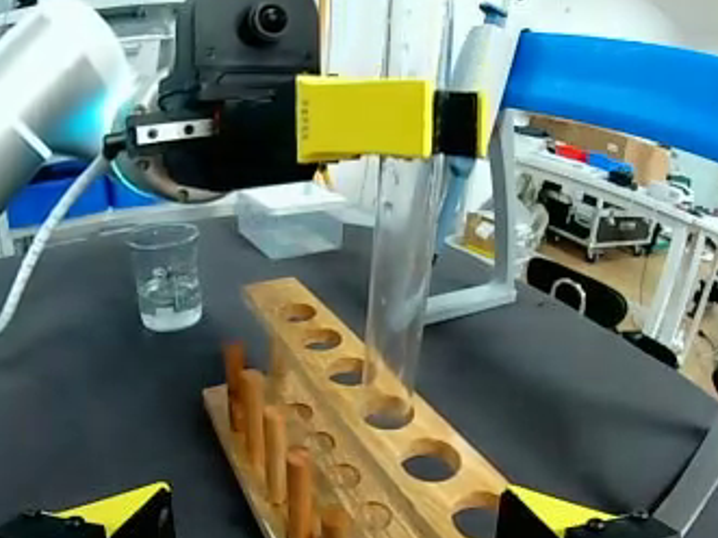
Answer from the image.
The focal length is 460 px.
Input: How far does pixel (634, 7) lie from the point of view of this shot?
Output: approximately 3525 mm
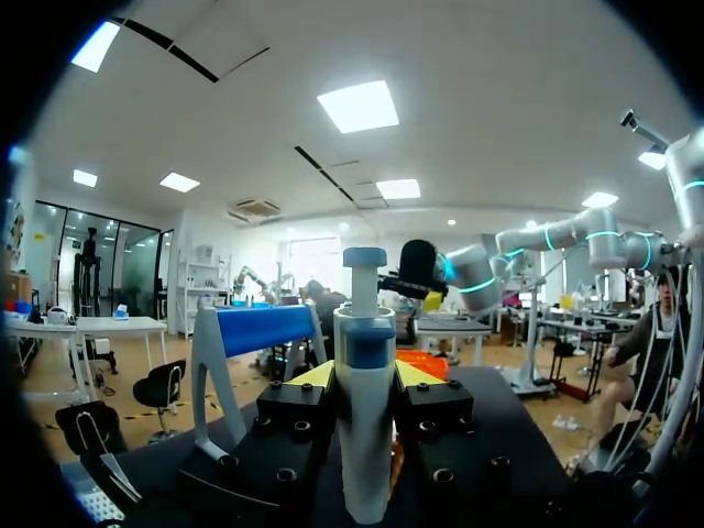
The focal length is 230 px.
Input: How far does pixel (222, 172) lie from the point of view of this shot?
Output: approximately 2614 mm
